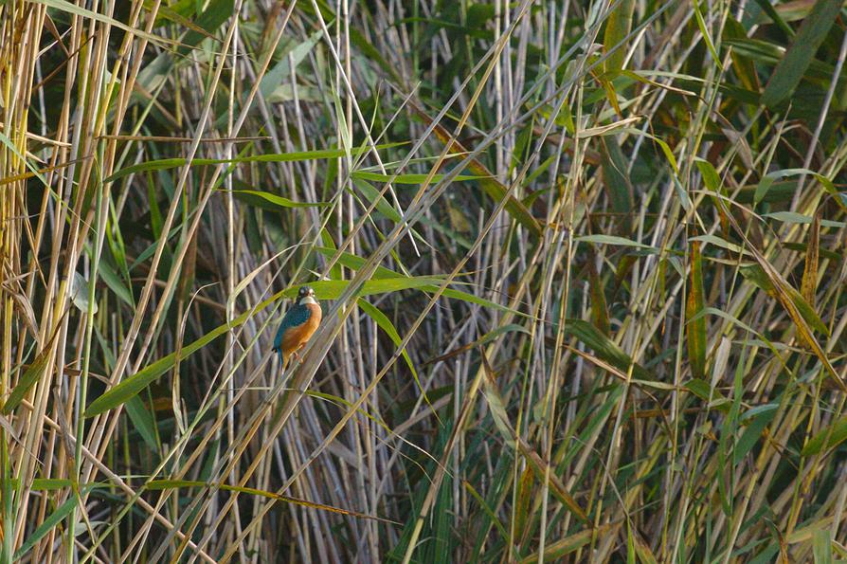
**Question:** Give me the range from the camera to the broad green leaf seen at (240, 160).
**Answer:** 2.11 m.

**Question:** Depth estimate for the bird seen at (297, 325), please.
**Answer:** 2.36 m.

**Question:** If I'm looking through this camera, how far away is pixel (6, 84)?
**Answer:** 2.22 m.

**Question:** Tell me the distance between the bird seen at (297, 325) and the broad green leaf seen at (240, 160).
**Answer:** 0.37 m.

